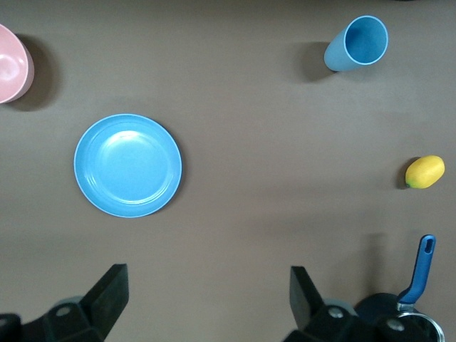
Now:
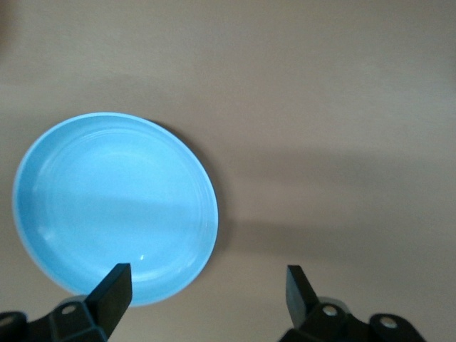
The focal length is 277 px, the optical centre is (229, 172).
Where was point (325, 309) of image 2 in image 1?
on the gripper
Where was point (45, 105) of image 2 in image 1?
[86, 114]
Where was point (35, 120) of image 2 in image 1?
[81, 123]
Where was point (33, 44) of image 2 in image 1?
[78, 85]
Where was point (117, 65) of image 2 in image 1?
[121, 89]
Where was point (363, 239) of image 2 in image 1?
[261, 160]
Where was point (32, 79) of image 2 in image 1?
[78, 102]
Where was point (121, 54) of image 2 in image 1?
[123, 84]
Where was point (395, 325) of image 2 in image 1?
on the gripper
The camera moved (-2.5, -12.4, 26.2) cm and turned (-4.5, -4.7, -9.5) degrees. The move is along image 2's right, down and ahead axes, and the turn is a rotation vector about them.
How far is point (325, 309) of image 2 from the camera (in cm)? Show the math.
Match in image 1: it moves with the camera, so can't triangulate
Estimated depth ≈ 10.6 cm
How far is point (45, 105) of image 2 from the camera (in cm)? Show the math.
Match in image 1: (86, 114)
Lens distortion: small
Without the rotation = (86, 114) rotated by (4.5, 4.7, 9.5) degrees = (124, 73)
Parallax in x = 124 − 45 = 79 px
Pixels from centre = 124 − 229 = -105 px
Depth = (focal length × move right − pixels from centre × move ahead) ÷ parallax = (277 × (-2.5) − (-105) × 26.2) ÷ 79 = (-692.5 − (-2751)) ÷ 79 = 2058.5 ÷ 79 = 26.1 cm
